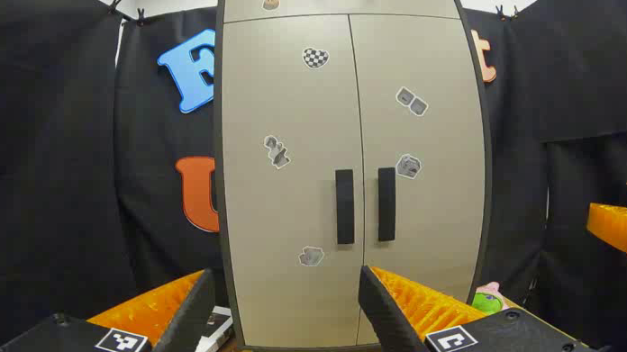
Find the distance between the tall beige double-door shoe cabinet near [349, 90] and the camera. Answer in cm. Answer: 52.0 cm.
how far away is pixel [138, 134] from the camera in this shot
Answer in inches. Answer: 39.2 in.
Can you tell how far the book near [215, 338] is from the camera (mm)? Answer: 660 mm.
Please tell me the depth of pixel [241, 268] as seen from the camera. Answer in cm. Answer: 54.8 cm.
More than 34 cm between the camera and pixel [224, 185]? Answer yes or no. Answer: Yes.
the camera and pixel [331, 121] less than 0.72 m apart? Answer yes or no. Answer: Yes.
